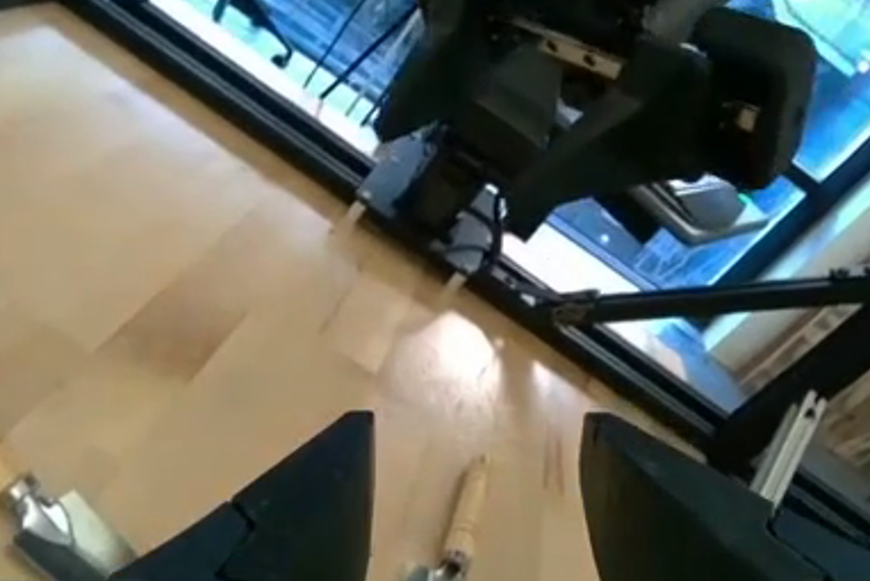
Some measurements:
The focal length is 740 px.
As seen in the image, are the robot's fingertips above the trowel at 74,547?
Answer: yes
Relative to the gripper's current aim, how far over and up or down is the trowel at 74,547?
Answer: left by 144 mm and down by 133 mm
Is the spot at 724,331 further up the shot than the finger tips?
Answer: yes
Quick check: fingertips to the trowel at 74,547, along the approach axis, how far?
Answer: 148 mm
